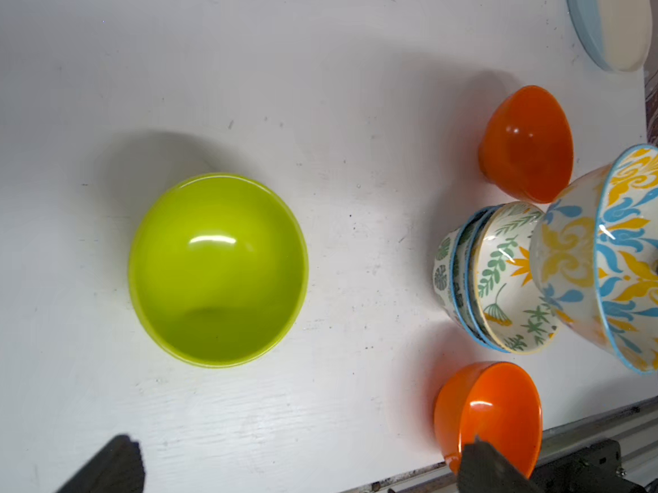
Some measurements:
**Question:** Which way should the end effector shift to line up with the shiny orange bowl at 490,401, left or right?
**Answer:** right

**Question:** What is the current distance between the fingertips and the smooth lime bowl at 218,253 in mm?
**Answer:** approx. 195 millimetres

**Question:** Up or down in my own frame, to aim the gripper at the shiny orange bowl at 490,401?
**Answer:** down

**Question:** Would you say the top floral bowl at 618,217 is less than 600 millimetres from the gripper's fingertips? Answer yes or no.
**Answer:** yes

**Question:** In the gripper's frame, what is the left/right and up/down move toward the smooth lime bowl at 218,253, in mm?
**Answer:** left 63 millimetres; down 44 millimetres

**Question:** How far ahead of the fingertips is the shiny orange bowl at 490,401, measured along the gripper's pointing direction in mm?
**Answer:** approx. 201 millimetres

